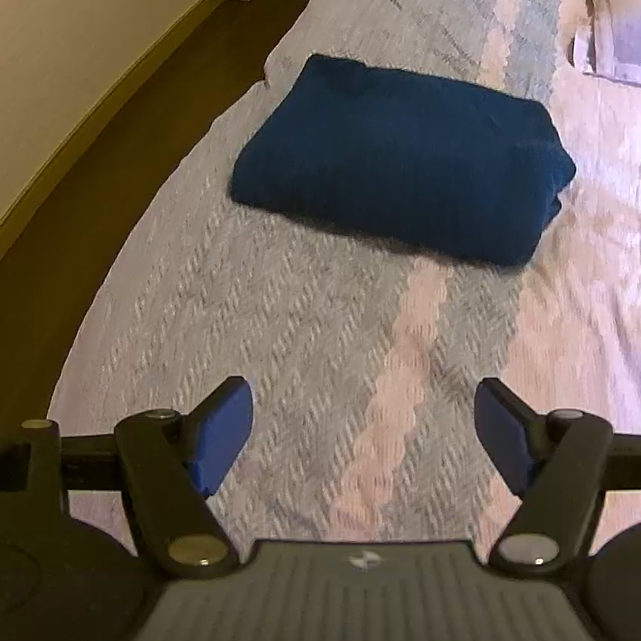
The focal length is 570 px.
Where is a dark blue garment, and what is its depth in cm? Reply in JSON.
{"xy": [443, 166], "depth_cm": 49.0}
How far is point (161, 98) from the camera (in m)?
1.445
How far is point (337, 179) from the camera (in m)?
0.502
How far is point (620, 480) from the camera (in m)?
0.089
